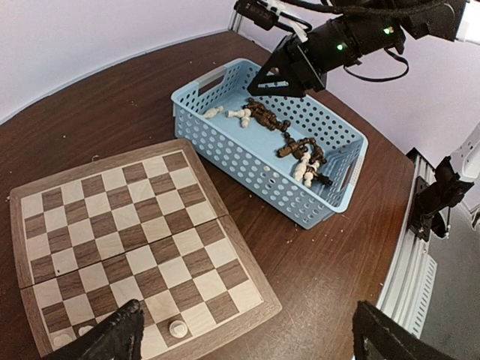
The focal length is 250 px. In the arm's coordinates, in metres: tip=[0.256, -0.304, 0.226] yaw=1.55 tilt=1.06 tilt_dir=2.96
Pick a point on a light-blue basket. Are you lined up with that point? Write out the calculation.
Light-blue basket: at (244, 153)
Where the gripper would land, going straight down: (201, 332)
Offset right in the image: about 0.031 m
Offset up in the image: about 0.221 m
Image right, in the arm's axes = (cos(yaw), sin(yaw)) = (cos(1.55), sin(1.55)) = (0.021, 1.000)
Image up, in the arm's axes = (-sin(yaw), cos(yaw)) = (-1.000, 0.021)
Move = offset right * image right + offset up * image up = 0.031 * (0.021, 1.000) + 0.221 * (-1.000, 0.021) = (-0.220, 0.036) m
Goal = tip + move = (0.256, -0.304) + (-0.220, 0.036) = (0.036, -0.268) m
Distance to move = sqrt((-0.220)^2 + 0.036^2) = 0.223 m
Lined up (within 0.02 m)? 0.223 >= 0.02, so no
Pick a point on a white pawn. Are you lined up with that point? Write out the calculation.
White pawn: at (301, 169)
Where the gripper would land, going straight down: (201, 332)
Offset right in the image: about 0.147 m
Offset up in the image: about 0.265 m
Image right, in the arm's axes = (cos(yaw), sin(yaw)) = (cos(1.55), sin(1.55)) = (0.021, 1.000)
Image up, in the arm's axes = (-sin(yaw), cos(yaw)) = (-1.000, 0.021)
Move = offset right * image right + offset up * image up = 0.147 * (0.021, 1.000) + 0.265 * (-1.000, 0.021) = (-0.262, 0.153) m
Goal = tip + move = (0.256, -0.304) + (-0.262, 0.153) = (-0.006, -0.151) m
Distance to move = sqrt((-0.262)^2 + 0.153^2) = 0.303 m
Lined up (within 0.02 m)? 0.303 >= 0.02, so no
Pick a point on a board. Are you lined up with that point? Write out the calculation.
Board: at (114, 230)
Where the gripper would land, going straight down: (201, 332)
Offset right in the image: about -0.117 m
Offset up in the image: about 0.104 m
Image right, in the arm's axes = (cos(yaw), sin(yaw)) = (cos(1.55), sin(1.55)) = (0.021, 1.000)
Image up, in the arm's axes = (-sin(yaw), cos(yaw)) = (-1.000, 0.021)
Move = offset right * image right + offset up * image up = -0.117 * (0.021, 1.000) + 0.104 * (-1.000, 0.021) = (-0.106, -0.115) m
Goal = tip + move = (0.256, -0.304) + (-0.106, -0.115) = (0.150, -0.419) m
Distance to move = sqrt((-0.106)^2 + (-0.115)^2) = 0.156 m
Lined up (within 0.02 m)? 0.156 >= 0.02, so no
